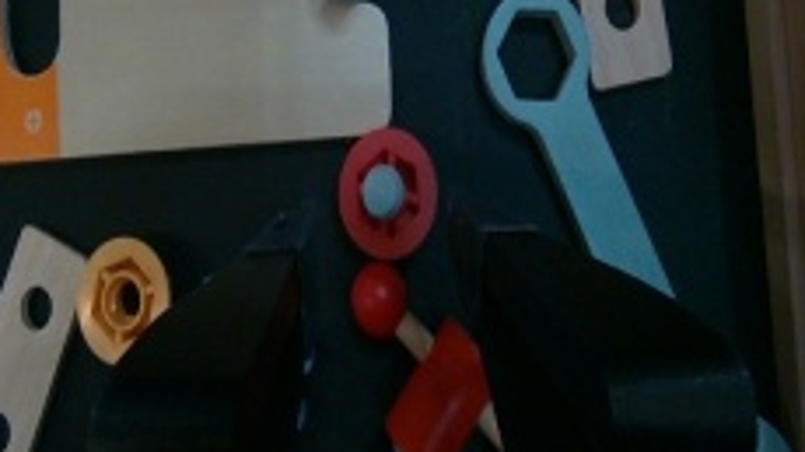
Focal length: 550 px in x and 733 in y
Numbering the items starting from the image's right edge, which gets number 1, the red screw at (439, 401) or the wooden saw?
The red screw.
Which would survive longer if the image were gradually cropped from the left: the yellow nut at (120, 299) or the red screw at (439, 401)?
The red screw.
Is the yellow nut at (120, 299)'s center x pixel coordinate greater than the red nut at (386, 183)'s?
No.
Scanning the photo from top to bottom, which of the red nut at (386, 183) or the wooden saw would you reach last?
The red nut.
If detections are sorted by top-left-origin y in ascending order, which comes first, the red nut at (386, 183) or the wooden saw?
The wooden saw.
